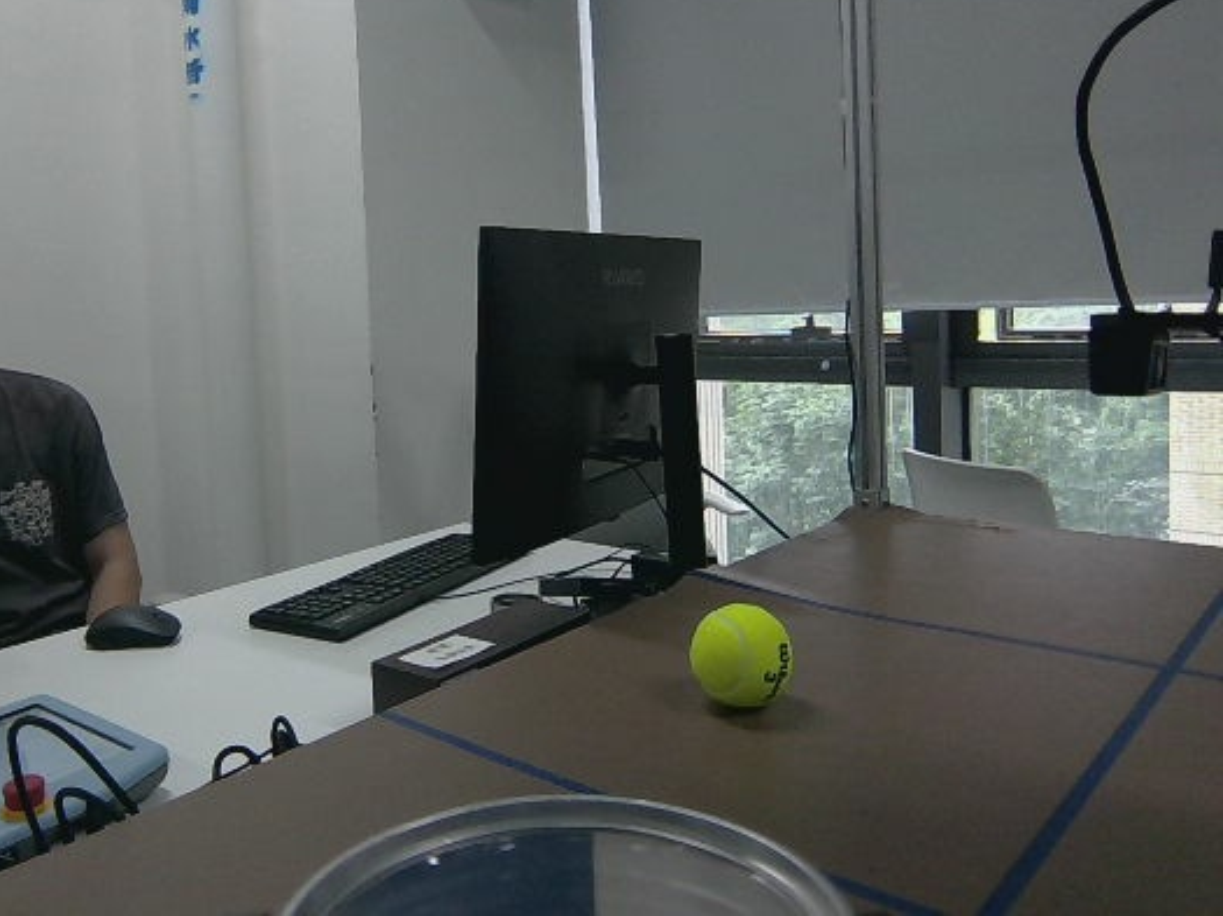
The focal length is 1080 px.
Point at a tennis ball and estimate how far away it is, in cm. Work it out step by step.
Location: (739, 646)
Edge pixels: (740, 604), (740, 707)
Apparent size = 707 - 604 = 103 px
True size ≈ 6.7 cm
Distance from the camera = focal length × true size / apparent size = 1080 × 6.7 / 103 = 70.3 cm
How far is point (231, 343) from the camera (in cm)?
250.8
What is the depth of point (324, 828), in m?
0.590
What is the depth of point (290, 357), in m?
2.500
